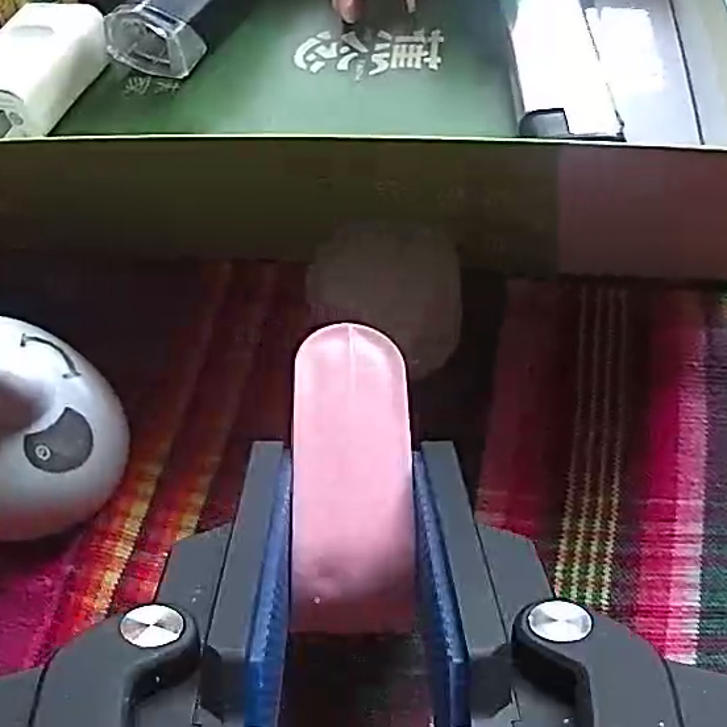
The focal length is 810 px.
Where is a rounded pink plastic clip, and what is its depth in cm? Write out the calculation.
Pixel: (349, 476)
Edge pixels: (293, 479), (412, 479)
Size in the image = 412 - 293 = 119 px
Actual size: about 1.7 cm
Distance = focal length * actual size / size in the image = 810 * 1.7 / 119 = 11.6 cm
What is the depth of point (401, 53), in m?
0.207
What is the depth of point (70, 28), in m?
0.208
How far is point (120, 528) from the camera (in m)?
0.137
